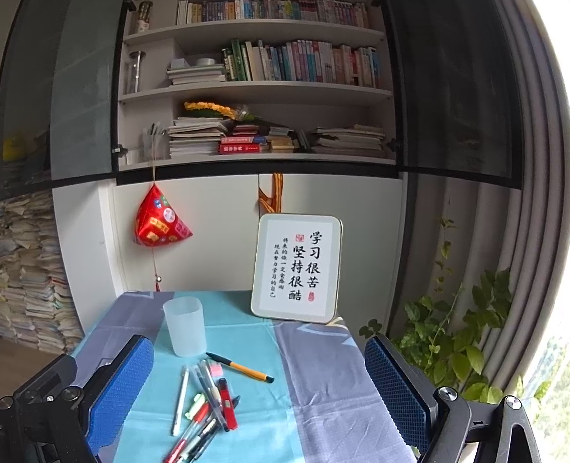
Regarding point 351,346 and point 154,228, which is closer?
point 351,346

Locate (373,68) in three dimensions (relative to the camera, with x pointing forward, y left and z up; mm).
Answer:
(942, -383, 694)

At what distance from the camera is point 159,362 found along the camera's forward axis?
0.408m

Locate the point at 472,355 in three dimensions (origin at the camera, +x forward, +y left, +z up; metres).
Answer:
(0.487, -0.469, -0.280)

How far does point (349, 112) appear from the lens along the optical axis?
3.716 feet

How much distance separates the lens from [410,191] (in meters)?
0.933

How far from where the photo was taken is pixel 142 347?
0.311 ft

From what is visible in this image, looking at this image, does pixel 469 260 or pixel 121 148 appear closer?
pixel 469 260

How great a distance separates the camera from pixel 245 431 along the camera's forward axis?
0.286 m

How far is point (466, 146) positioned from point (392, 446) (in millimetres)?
725

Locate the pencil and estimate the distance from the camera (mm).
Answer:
[241,367], 406 mm

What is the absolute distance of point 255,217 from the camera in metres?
0.888

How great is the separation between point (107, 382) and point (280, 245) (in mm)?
550

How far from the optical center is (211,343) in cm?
48.0

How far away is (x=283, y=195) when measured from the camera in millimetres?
885

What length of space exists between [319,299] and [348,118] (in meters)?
0.902

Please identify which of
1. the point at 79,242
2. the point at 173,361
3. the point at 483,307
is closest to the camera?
the point at 173,361

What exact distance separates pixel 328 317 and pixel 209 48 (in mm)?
1124
